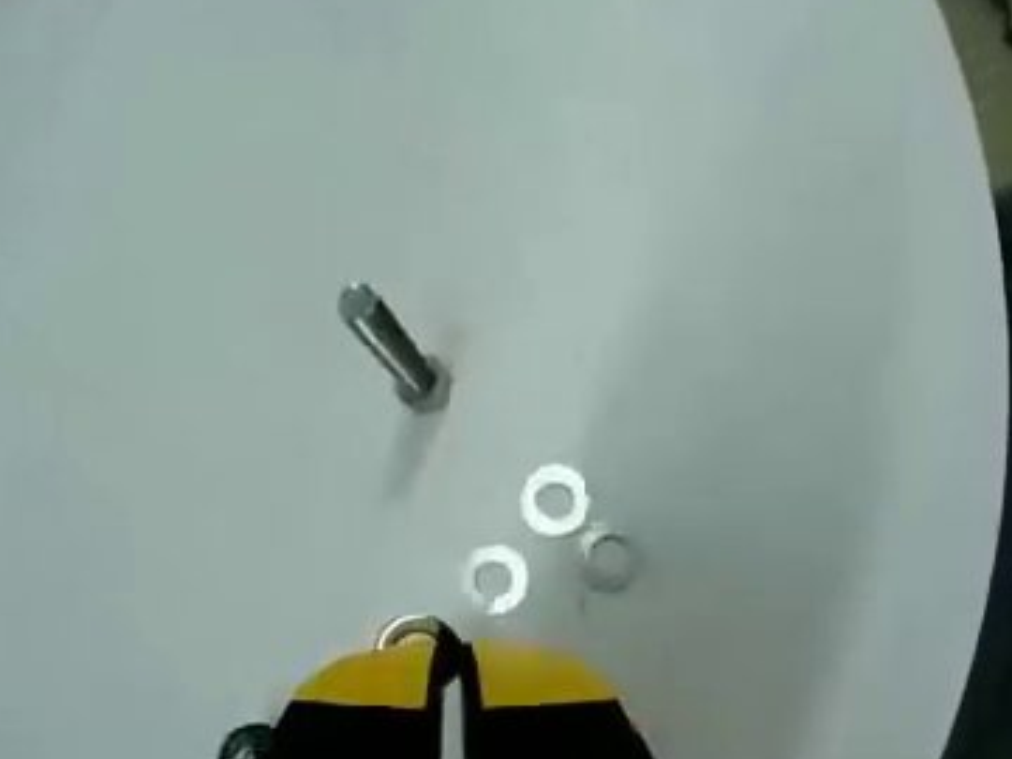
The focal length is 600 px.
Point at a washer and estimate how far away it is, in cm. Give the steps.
Pixel: (552, 479)
Opposite edges: (555, 465), (555, 535)
Size in pixels = 535 - 465 = 70 px
True size ≈ 2.0 cm
Depth = focal length · true size / size in pixels = 600 · 2.0 / 70 = 17.1 cm
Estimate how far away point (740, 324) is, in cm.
16.8
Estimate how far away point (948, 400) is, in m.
0.14
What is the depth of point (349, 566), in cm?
17.3
